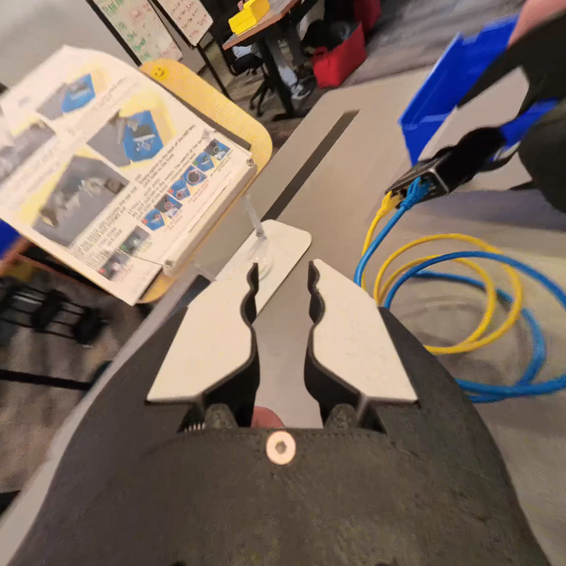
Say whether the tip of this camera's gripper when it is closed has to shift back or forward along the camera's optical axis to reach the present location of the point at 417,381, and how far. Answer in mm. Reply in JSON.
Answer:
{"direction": "back", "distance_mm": 77}

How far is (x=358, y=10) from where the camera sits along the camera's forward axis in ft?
8.095

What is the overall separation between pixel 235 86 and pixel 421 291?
16.874ft

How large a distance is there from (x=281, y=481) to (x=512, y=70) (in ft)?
0.768

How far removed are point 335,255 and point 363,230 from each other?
65mm

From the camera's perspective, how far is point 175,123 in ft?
1.175

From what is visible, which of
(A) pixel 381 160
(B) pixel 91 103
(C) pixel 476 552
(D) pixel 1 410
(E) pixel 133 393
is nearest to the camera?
(C) pixel 476 552

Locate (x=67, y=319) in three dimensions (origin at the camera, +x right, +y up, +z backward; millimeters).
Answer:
(-2408, -409, -2648)

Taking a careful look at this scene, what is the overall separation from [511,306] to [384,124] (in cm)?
46.8

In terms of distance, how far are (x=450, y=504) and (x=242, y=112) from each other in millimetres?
472

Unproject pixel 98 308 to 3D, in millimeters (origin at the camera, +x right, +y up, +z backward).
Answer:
(-1840, -254, -2370)

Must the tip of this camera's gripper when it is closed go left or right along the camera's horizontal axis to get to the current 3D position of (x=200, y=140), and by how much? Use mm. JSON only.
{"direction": "left", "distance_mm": 126}

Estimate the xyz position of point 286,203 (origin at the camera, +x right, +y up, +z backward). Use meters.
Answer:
(0.007, 0.188, -0.561)

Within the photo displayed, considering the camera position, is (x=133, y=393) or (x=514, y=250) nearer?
(x=133, y=393)

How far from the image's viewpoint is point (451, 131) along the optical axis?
18.8 cm

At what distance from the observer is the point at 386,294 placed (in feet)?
1.116

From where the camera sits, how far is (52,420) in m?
1.817

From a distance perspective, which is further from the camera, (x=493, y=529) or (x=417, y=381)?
(x=417, y=381)

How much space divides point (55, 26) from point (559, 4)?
488.6 cm

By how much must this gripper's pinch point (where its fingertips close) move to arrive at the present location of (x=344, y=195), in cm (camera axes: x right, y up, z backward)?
(12.4, 16.7, -33.8)

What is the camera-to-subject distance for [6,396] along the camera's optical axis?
2421 millimetres

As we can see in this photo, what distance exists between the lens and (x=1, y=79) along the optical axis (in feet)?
8.880

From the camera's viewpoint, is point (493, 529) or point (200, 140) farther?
point (200, 140)

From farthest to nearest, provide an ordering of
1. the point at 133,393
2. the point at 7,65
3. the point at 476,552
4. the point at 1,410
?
the point at 7,65 → the point at 1,410 → the point at 133,393 → the point at 476,552

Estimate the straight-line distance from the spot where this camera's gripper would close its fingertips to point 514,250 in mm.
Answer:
320

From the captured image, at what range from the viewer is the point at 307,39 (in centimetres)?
214.5

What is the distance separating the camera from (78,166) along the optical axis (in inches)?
12.96
